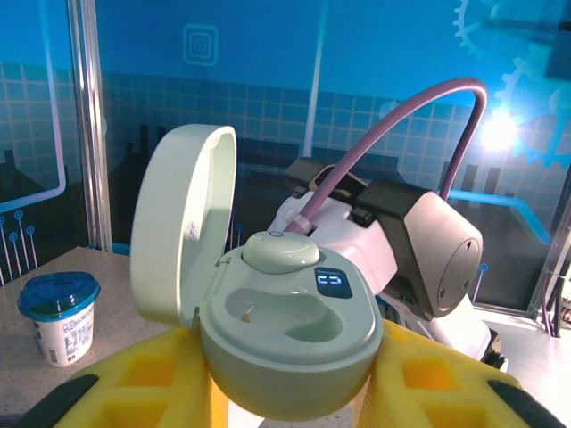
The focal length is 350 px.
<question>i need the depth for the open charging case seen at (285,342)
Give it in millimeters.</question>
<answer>Estimated at 64 millimetres.</answer>
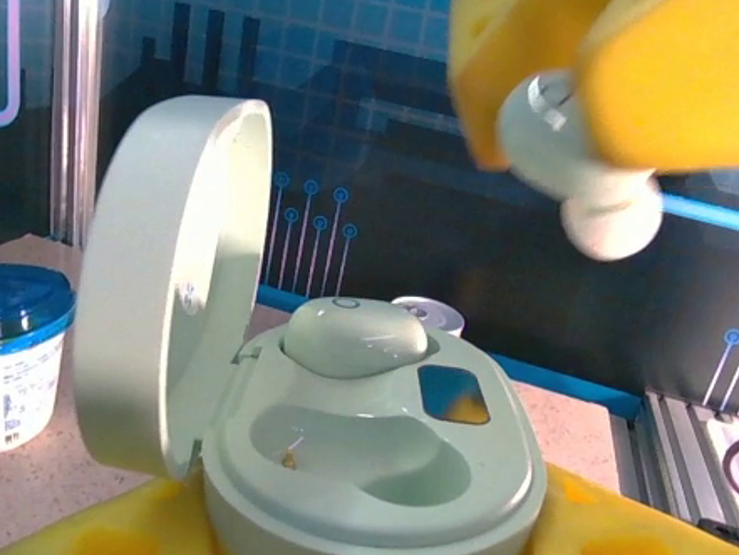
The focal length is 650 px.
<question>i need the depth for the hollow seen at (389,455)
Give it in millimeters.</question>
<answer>Estimated at 78 millimetres.</answer>
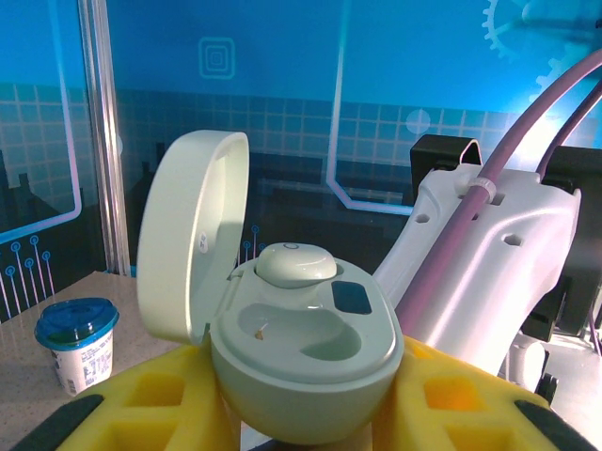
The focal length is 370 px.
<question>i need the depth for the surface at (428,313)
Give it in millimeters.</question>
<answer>Estimated at 119 millimetres.</answer>
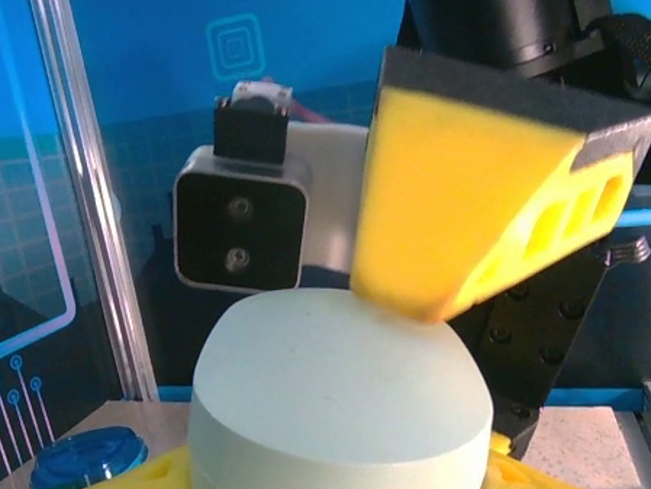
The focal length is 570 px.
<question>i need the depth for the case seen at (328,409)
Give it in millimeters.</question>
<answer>Estimated at 69 millimetres.</answer>
